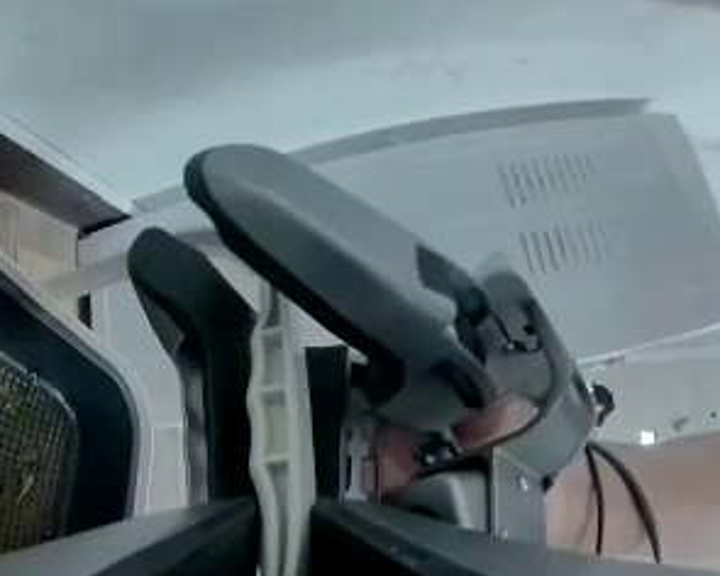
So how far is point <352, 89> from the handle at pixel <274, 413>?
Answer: 0.337 m.
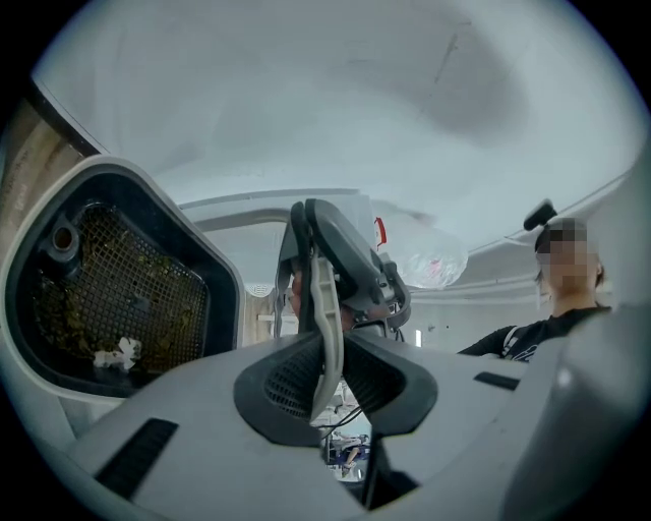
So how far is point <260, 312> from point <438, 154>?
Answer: 1.717 m.
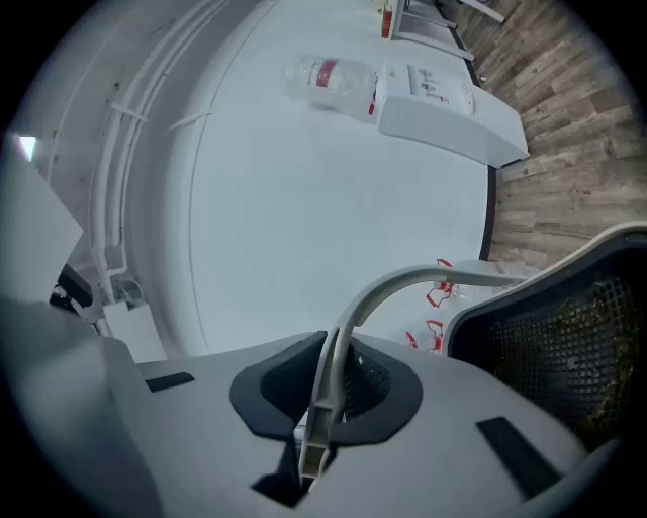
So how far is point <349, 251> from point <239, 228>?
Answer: 0.672 m.
